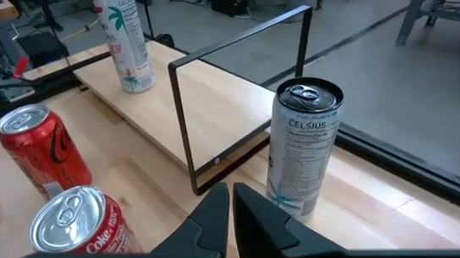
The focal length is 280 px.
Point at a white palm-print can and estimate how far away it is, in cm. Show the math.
Position in the image: (127, 34)
Opposite edges: (110, 48), (144, 39)
Size in the image = sqrt((144 - 110)^2 + (48 - 39)^2) = 35 px
Physical size: about 5.6 cm
Distance = focal length * physical size / size in the image = 280 * 5.6 / 35 = 44.8 cm
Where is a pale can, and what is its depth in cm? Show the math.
Position in the image: (308, 99)
Opposite edges: (270, 143), (330, 152)
Size in the image = sqrt((330 - 270)^2 + (152 - 143)^2) = 61 px
Physical size: about 5.2 cm
Distance = focal length * physical size / size in the image = 280 * 5.2 / 61 = 23.9 cm
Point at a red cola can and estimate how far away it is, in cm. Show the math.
Position in the image: (79, 226)
Opposite edges: (34, 220), (124, 220)
Size in the image = 124 - 34 = 90 px
Physical size: about 6.3 cm
Distance = focal length * physical size / size in the image = 280 * 6.3 / 90 = 19.6 cm
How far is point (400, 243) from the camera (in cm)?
28.3
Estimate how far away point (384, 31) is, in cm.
262.9
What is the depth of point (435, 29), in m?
2.550
